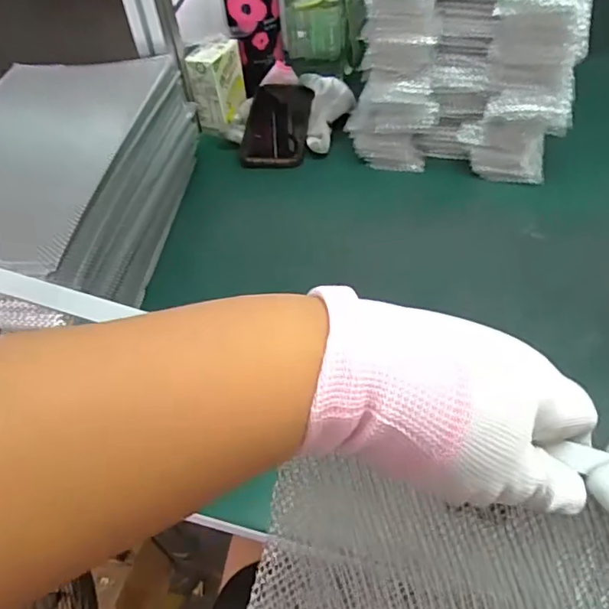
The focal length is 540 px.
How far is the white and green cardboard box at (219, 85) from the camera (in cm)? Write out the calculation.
Edges: (204, 45), (223, 132)
Physical size ≈ 11.7 cm
Size in pixels = √((223 − 204)² + (132 − 45)²) = 89 px
Depth = focal length × physical size / size in pixels = 540 × 11.7 / 89 = 71.0 cm
